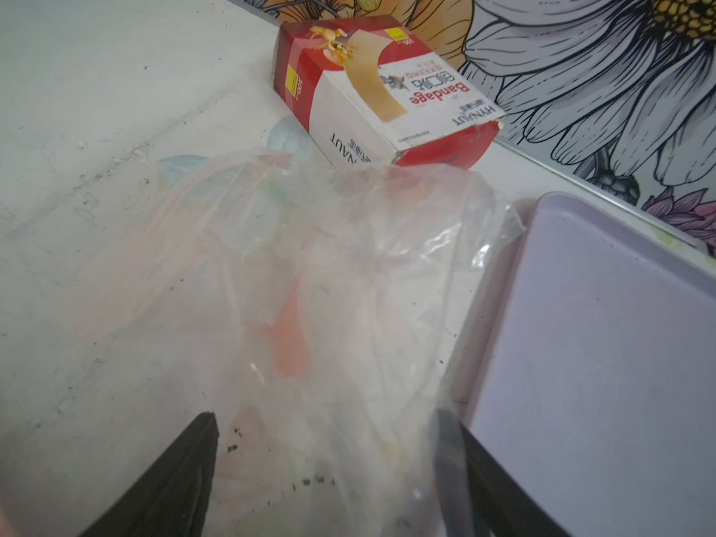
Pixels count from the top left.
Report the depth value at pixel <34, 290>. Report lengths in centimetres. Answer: 12.1 centimetres
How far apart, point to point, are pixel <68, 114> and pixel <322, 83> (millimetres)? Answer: 163 millimetres
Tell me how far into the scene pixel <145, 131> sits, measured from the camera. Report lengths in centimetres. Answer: 18.0 centimetres
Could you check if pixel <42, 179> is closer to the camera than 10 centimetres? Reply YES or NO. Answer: NO
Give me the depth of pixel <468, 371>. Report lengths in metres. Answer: 0.159 metres
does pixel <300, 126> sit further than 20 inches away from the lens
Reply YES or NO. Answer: NO
